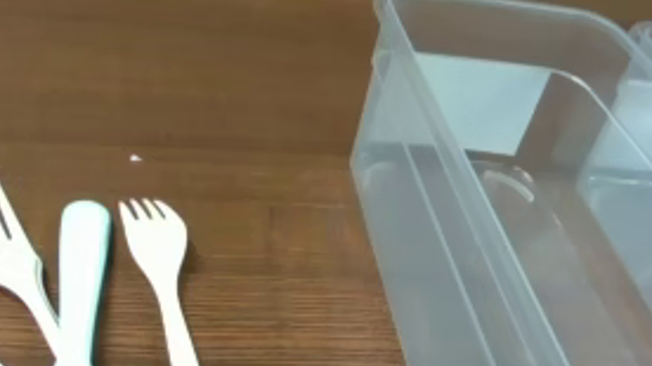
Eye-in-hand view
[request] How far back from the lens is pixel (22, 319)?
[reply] Its depth is about 29.2 centimetres.
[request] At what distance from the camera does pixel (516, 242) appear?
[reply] Maybe 40.0 centimetres.
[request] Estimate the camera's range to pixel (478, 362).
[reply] Maybe 24.0 centimetres.
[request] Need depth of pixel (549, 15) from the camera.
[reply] Roughly 40.5 centimetres.
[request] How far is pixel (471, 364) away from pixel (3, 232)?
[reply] Estimated: 20.7 centimetres.
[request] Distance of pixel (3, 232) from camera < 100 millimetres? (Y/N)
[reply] N
